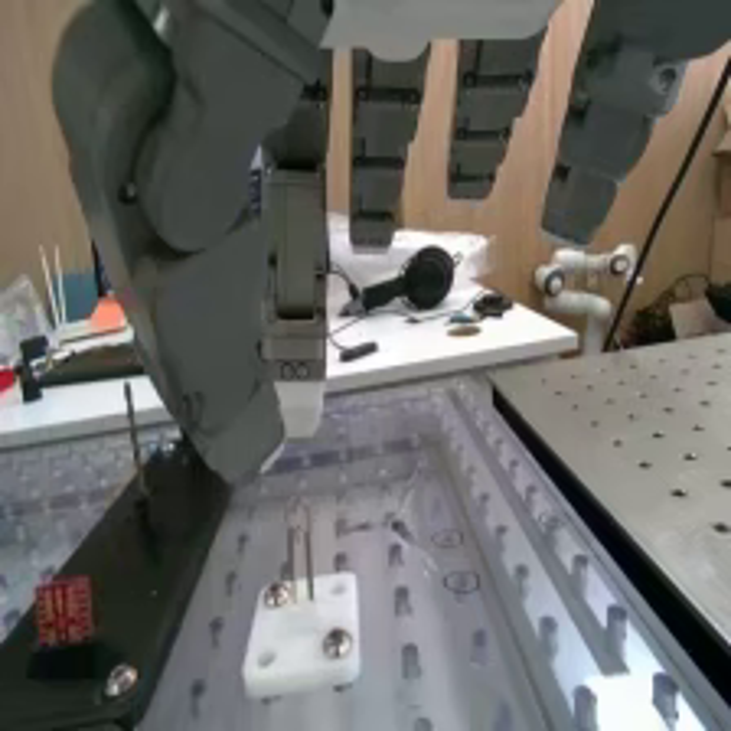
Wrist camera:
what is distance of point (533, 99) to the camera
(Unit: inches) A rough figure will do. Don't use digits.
ninety-four inches
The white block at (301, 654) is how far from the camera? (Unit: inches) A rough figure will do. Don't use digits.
six inches
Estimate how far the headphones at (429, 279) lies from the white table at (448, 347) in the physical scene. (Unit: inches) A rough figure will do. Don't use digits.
ten inches
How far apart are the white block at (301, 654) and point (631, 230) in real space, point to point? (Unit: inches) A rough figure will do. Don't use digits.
one hundred twenty-three inches
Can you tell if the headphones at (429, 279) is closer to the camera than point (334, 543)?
no
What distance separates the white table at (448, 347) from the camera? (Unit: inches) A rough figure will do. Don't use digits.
twenty-eight inches
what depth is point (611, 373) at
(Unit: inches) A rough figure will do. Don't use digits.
fourteen inches
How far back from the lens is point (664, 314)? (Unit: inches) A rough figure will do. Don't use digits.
one hundred eight inches
